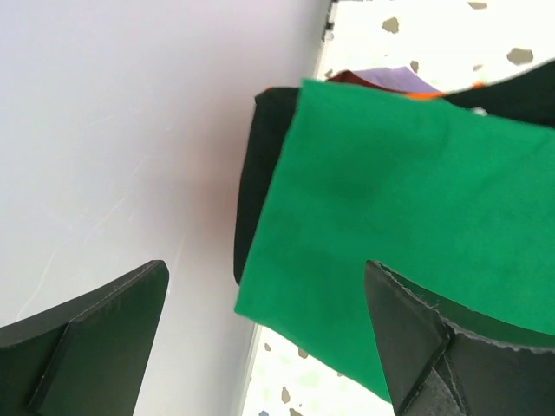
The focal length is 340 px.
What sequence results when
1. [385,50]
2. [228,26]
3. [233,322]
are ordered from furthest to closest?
1. [233,322]
2. [385,50]
3. [228,26]

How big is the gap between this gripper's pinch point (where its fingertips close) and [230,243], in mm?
210

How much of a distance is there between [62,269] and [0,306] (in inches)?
1.38

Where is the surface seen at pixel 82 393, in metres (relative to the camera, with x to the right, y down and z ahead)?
(-0.050, 0.046, 0.084)

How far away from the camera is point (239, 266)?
26.7 cm

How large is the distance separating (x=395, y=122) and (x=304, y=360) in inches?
11.45

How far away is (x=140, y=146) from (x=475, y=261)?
0.24m

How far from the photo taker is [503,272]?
215mm

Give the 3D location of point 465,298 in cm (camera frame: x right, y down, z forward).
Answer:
(12.0, 5.8, 22.1)

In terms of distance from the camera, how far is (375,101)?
0.20 m

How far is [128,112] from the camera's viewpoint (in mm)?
218

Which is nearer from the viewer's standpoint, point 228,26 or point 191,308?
point 228,26

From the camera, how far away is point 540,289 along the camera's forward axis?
0.690ft

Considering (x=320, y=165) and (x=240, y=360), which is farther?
(x=240, y=360)

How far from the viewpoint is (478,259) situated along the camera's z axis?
0.22 m

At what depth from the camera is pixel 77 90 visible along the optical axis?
0.618ft

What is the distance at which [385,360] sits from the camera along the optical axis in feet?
0.39

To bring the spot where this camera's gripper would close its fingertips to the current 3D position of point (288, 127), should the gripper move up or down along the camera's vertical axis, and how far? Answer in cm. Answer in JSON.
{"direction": "up", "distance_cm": 7.7}

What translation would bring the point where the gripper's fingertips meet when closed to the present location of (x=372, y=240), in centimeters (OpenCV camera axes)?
(6.8, -0.4, 7.9)

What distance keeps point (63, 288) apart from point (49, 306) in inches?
0.51

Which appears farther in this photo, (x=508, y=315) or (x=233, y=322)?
(x=233, y=322)

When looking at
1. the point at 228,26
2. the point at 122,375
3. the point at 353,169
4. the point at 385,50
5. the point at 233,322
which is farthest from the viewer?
the point at 233,322

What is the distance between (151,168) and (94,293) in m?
0.16

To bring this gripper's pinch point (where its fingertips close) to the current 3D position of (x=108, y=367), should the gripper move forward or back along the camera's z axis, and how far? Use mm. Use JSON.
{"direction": "back", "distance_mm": 52}

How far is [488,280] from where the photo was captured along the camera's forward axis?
0.22 meters

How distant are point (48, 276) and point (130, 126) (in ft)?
0.35

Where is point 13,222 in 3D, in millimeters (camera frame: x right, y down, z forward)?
(-146, 6, 181)
